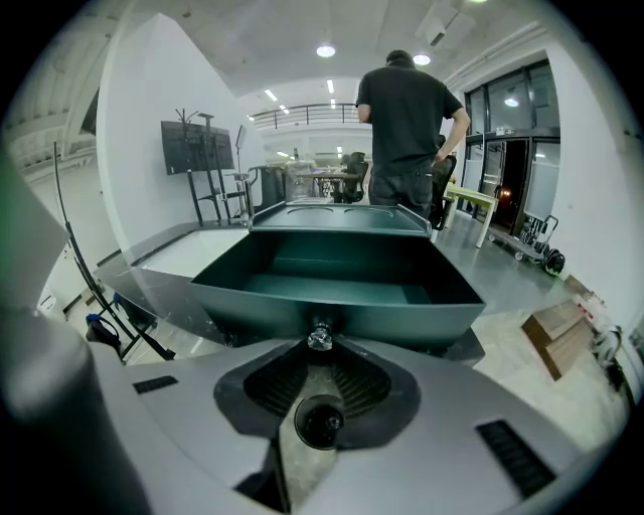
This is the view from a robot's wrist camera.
Input: Quick one: depth of the spot at pixel (430, 330)?
Output: About 103 millimetres
Input: What's the distance from my viewpoint to the spot at pixel (406, 186)?
Output: About 657 millimetres
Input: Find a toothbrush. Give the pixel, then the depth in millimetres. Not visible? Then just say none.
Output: none
